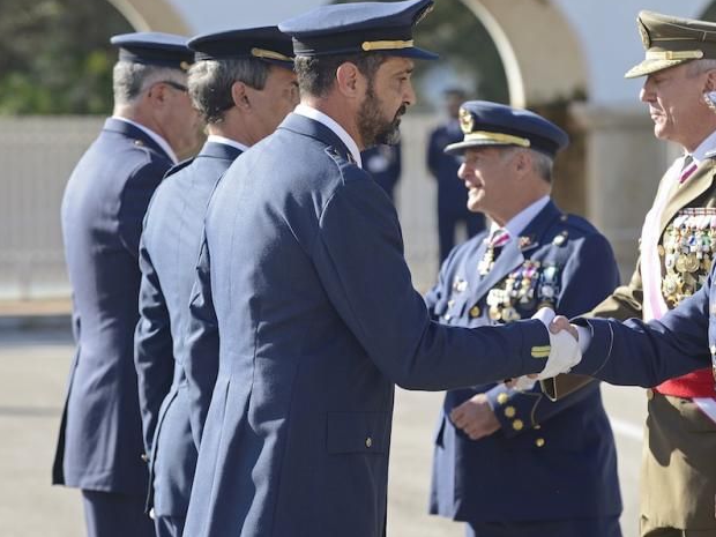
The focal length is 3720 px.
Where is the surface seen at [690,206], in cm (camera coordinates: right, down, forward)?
(89, -17, 992)

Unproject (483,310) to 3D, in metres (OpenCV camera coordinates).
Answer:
(0.39, 0.13, 11.44)

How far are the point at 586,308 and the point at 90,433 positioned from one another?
153 cm

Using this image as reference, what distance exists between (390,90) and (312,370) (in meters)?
0.75

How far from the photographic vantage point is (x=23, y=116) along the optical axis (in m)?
54.1

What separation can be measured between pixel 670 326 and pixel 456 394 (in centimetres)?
246

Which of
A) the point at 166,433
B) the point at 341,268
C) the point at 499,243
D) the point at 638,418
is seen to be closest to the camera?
the point at 341,268

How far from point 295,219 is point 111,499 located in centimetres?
297

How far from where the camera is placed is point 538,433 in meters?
11.1

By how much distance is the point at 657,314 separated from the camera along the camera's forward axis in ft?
32.8

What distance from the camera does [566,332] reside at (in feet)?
28.8

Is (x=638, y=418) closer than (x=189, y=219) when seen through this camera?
No

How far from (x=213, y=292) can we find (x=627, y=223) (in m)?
33.0

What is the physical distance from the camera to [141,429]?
1069 centimetres

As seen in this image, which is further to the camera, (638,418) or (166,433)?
(638,418)

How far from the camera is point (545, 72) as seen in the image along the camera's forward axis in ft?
141

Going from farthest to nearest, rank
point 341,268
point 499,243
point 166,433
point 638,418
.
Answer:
point 638,418 > point 499,243 > point 166,433 > point 341,268

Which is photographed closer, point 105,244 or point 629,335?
point 629,335

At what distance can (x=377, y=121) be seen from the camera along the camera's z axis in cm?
841

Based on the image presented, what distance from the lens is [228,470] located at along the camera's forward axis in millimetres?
8170

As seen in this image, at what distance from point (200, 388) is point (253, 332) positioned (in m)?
0.94

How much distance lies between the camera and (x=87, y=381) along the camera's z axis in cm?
1085

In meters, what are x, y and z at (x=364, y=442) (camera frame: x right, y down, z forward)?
(0.01, 0.38, 8.15)
